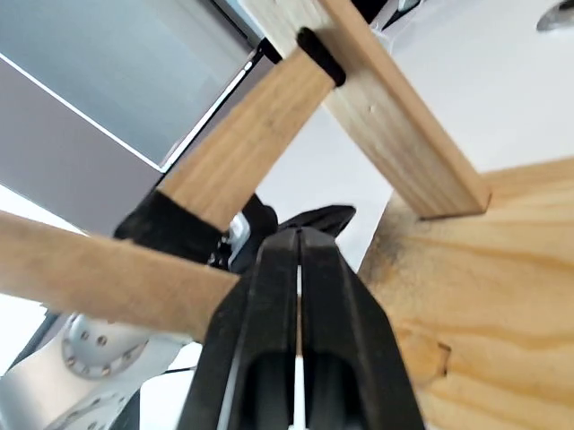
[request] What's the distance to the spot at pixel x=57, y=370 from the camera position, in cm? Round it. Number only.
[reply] 14
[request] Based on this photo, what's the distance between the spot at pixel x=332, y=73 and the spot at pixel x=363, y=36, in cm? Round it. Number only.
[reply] 2
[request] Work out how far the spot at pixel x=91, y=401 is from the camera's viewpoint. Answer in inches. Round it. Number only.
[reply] 6
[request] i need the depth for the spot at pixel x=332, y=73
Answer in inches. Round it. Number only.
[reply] 6
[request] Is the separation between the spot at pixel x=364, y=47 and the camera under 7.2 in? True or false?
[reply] True.
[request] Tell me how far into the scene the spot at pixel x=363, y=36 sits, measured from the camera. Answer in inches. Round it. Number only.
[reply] 5
